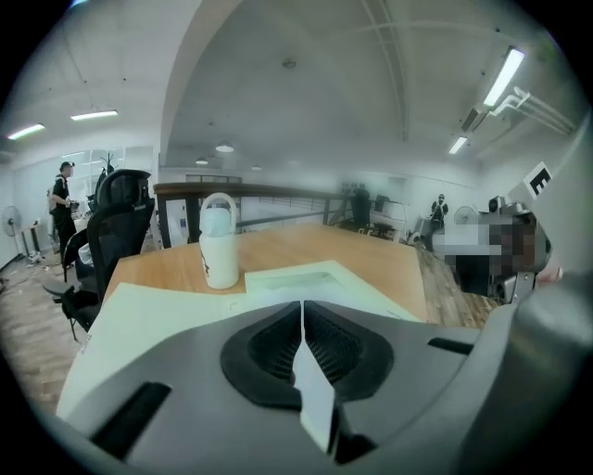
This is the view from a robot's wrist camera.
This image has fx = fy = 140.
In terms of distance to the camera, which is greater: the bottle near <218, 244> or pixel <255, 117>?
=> pixel <255, 117>
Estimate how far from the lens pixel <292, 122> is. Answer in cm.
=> 367.3 cm
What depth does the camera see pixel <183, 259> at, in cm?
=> 40.3 cm
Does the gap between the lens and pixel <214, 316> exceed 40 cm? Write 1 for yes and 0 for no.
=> 0
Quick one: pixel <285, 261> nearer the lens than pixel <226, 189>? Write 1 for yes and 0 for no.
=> 1
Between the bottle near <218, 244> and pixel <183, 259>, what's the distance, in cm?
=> 26.6 cm
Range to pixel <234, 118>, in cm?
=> 305.8 cm
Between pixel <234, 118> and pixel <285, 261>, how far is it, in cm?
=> 460.0 cm
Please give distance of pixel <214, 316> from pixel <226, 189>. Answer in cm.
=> 63.8 cm
